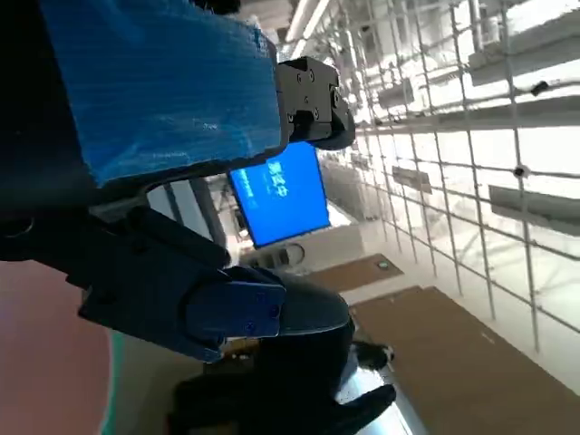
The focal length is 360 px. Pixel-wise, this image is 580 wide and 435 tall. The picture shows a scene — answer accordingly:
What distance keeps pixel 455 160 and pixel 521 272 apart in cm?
122.7

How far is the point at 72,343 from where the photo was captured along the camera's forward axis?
310 mm

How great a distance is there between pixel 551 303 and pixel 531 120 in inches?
58.44

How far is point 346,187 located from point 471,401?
3.594 metres

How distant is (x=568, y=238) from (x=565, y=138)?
0.759 metres

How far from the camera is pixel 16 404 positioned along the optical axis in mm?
275

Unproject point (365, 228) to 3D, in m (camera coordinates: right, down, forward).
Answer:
(1.128, 0.133, 5.232)

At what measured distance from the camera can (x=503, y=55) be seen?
2653 millimetres

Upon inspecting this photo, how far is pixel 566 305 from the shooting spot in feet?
8.996

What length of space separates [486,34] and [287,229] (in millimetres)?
2522

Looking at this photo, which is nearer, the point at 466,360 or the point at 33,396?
the point at 33,396

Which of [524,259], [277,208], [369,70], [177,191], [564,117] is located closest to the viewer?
[177,191]

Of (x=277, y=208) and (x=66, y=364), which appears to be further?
(x=277, y=208)

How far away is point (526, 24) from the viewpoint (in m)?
2.383

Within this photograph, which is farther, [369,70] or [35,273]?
[369,70]

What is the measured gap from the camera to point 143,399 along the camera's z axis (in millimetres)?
1969

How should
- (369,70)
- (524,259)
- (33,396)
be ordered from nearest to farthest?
(33,396), (524,259), (369,70)

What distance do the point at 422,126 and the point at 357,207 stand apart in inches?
70.20

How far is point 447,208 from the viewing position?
3913 millimetres

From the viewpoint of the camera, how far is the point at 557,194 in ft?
8.515

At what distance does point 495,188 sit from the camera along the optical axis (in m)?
3.186

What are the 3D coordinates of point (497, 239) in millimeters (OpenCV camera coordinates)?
(1981, 190, 3359)

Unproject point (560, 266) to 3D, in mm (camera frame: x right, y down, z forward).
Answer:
(2123, 368, 2750)
